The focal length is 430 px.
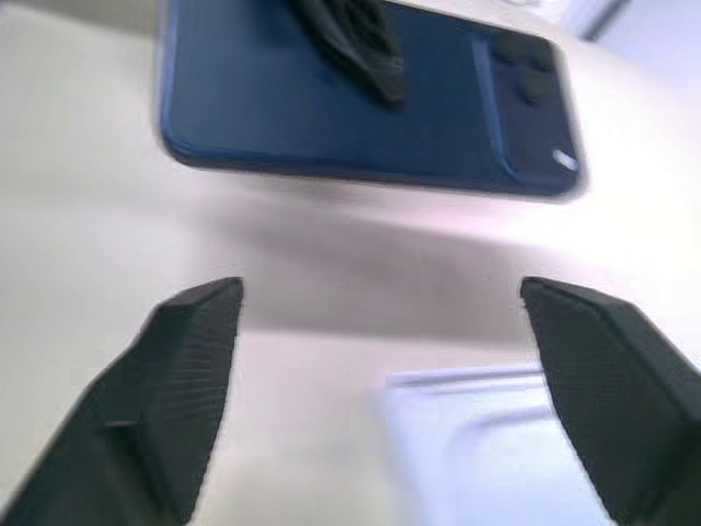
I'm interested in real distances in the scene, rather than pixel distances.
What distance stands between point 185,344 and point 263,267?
4.49 inches

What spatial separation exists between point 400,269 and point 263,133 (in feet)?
0.34

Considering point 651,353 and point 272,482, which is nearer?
point 651,353

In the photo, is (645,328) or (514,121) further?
(514,121)

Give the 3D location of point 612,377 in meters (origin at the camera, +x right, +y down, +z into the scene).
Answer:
(0.043, 0.019, 0.069)

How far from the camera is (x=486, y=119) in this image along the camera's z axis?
0.506 ft

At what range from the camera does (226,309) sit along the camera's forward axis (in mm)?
90

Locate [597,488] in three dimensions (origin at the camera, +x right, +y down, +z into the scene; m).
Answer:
(0.044, 0.039, 0.074)

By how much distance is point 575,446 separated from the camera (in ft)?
0.26

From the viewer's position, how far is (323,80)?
13.7 cm

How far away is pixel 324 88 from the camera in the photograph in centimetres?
13.7

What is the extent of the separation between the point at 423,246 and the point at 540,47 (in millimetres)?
101

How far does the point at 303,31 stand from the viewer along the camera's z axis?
13.7 centimetres

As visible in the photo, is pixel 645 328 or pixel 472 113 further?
pixel 472 113

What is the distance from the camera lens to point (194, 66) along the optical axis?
12.9 centimetres

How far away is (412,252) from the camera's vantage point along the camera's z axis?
21.8 centimetres

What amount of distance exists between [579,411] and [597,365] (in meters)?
0.01

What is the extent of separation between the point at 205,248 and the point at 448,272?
11.7cm

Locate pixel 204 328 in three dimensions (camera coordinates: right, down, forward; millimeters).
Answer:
(-25, 12, 77)

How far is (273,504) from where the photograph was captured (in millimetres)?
127

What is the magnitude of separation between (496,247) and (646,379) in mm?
187
